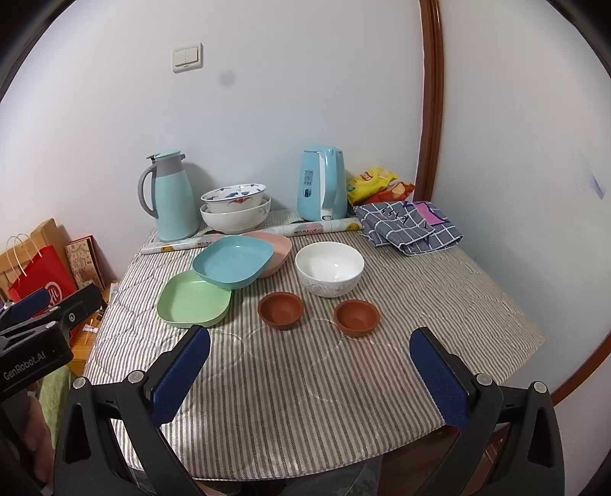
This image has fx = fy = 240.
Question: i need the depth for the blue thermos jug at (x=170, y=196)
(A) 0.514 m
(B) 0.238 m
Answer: A

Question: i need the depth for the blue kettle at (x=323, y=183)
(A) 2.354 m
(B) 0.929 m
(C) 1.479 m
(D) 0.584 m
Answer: D

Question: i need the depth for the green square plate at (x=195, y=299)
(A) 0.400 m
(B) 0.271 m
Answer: A

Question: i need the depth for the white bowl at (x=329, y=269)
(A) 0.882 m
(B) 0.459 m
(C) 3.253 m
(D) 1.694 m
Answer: B

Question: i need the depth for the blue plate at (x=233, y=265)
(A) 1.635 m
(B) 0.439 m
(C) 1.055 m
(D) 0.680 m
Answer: B

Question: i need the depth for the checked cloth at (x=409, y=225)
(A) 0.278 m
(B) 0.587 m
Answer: B

